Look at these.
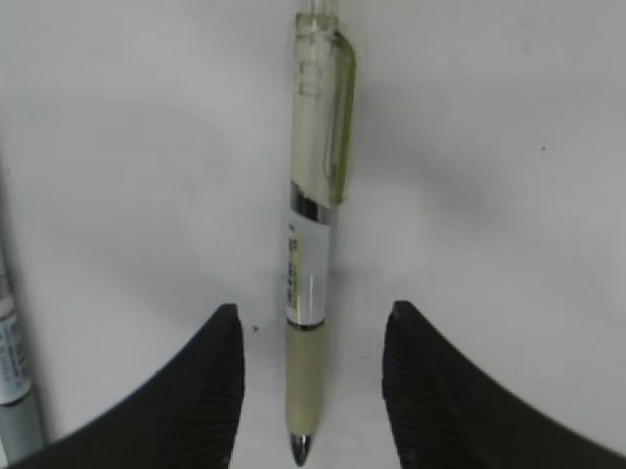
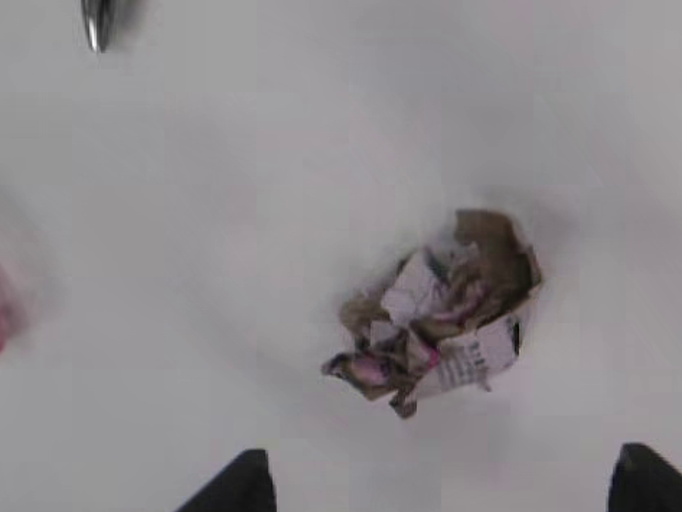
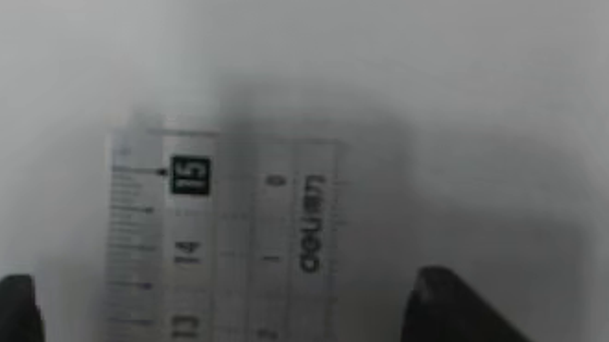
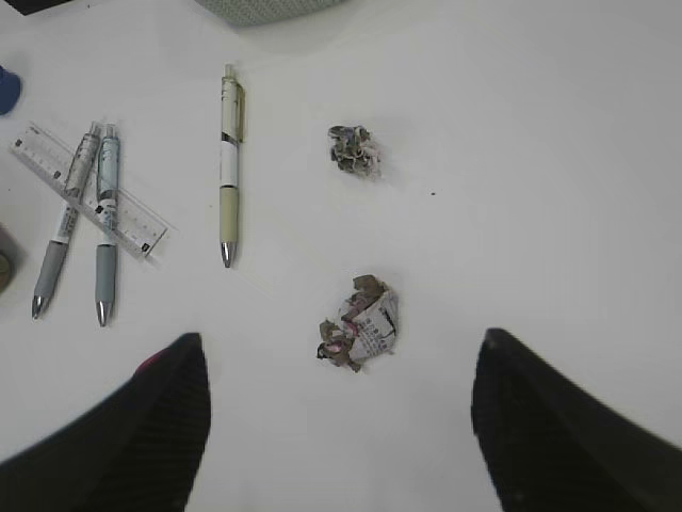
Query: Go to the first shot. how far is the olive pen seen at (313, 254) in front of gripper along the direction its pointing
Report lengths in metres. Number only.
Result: 0.017
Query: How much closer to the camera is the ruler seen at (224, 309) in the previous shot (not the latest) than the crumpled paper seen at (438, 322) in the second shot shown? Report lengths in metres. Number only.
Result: 0.032
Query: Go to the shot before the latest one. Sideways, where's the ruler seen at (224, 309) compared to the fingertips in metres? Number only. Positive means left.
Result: -0.001
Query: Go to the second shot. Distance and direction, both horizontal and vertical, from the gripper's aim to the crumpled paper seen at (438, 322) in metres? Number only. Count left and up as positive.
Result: (-0.001, +0.008)
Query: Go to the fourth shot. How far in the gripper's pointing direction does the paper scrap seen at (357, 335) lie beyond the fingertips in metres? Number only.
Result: 0.147
